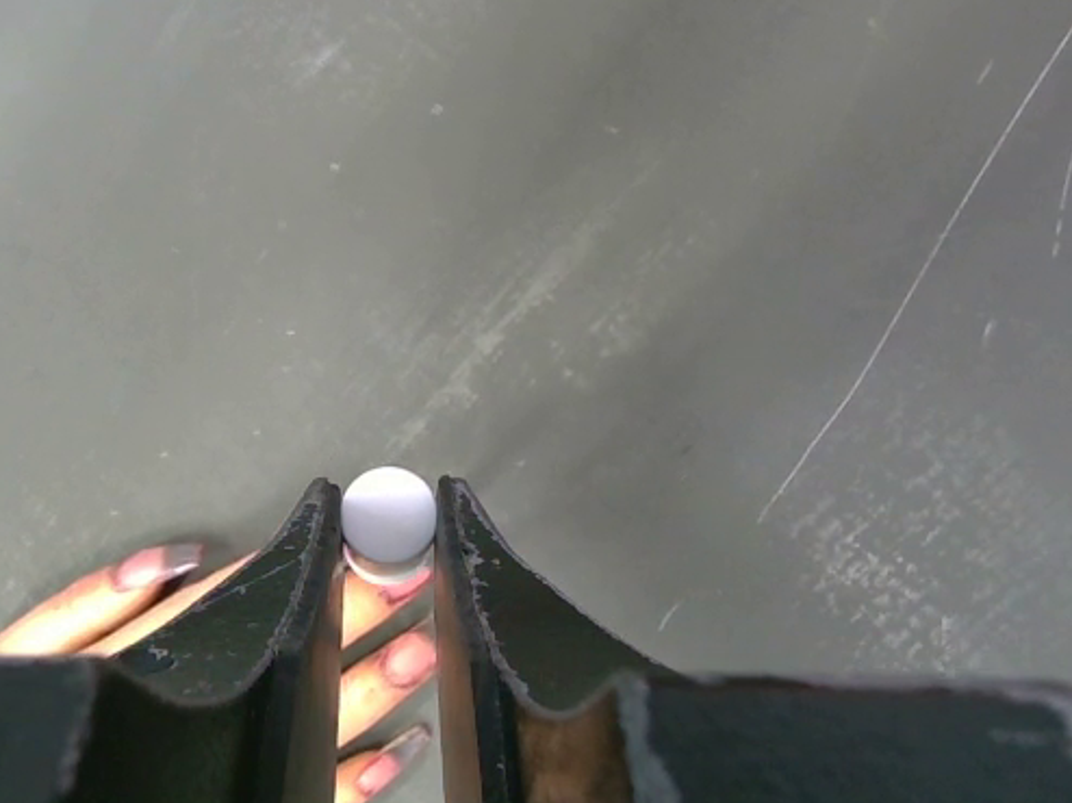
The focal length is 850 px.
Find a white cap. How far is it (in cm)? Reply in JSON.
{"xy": [389, 504], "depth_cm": 13.3}
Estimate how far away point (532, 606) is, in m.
0.09
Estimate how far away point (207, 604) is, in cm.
9.2
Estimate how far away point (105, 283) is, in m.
0.23
